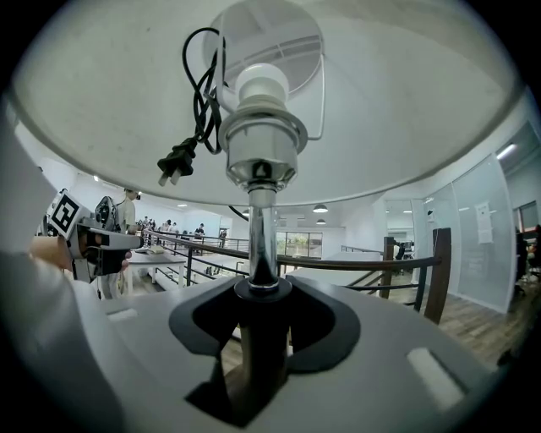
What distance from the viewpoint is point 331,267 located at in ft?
3.136

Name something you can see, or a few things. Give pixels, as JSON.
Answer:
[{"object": "chrome stem", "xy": [252, 237]}]

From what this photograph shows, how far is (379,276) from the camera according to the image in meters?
1.824

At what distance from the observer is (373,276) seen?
1.862 metres
